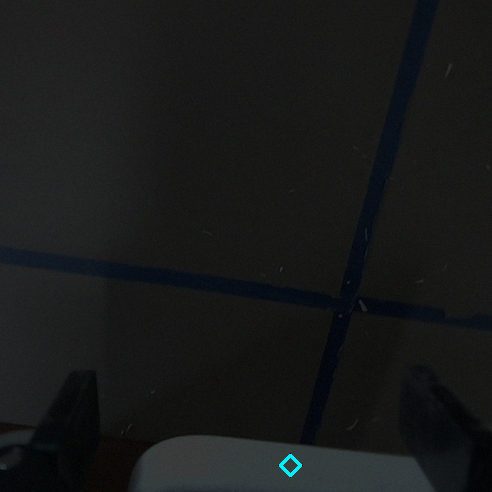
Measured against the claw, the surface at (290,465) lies right.
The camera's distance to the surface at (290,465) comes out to sixteen centimetres.
